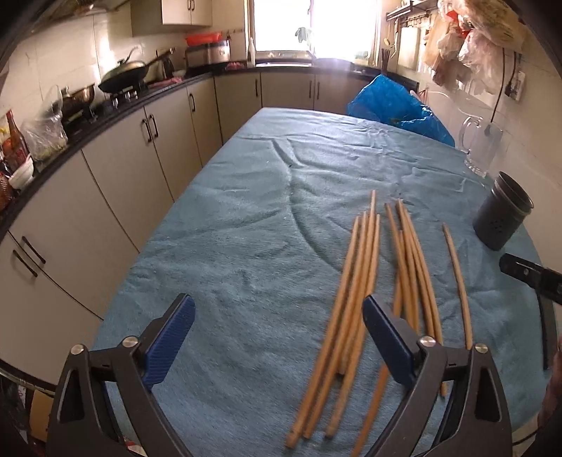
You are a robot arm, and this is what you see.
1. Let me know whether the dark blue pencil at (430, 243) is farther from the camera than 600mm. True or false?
Dark blue pencil not found.
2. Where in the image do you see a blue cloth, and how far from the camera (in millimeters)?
(245, 246), 217mm
